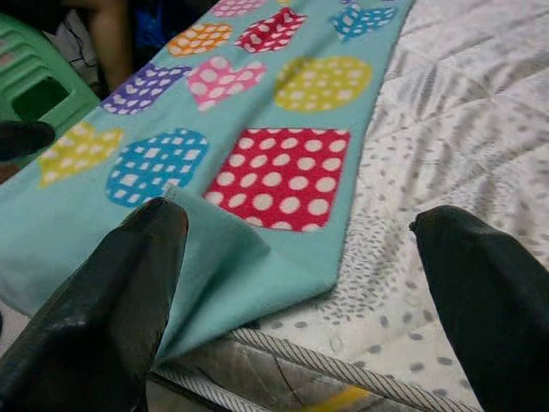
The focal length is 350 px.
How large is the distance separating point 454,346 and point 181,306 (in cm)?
14.3

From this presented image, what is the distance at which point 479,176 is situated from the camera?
0.708ft

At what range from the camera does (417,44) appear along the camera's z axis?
0.341 meters

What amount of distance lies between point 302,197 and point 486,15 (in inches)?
11.43

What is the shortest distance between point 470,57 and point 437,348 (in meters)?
0.261

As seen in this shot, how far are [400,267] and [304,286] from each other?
5.2 cm

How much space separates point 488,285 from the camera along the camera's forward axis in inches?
2.65

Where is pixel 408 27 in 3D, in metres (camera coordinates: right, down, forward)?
(0.138, -0.187, 0.367)

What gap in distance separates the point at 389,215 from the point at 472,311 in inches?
5.60

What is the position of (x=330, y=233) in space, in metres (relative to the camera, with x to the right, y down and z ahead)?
(0.032, 0.017, 0.211)

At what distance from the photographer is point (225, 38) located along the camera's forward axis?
18.15 inches

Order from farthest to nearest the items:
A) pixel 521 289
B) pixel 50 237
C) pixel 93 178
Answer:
pixel 93 178, pixel 50 237, pixel 521 289

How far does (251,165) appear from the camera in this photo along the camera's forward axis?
26.9 cm

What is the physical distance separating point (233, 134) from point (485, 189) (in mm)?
191

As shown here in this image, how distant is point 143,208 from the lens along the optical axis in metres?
0.094

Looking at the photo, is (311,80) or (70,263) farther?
(311,80)

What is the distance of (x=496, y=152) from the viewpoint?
225 millimetres

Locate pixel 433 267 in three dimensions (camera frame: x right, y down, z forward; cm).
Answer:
(4.1, 1.6, 9.2)

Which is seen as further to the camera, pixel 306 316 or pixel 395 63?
pixel 395 63

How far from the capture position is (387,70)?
319 millimetres

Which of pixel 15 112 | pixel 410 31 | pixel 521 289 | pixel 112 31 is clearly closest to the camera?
pixel 521 289

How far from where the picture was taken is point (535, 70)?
0.894 ft

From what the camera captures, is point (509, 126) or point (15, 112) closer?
point (509, 126)
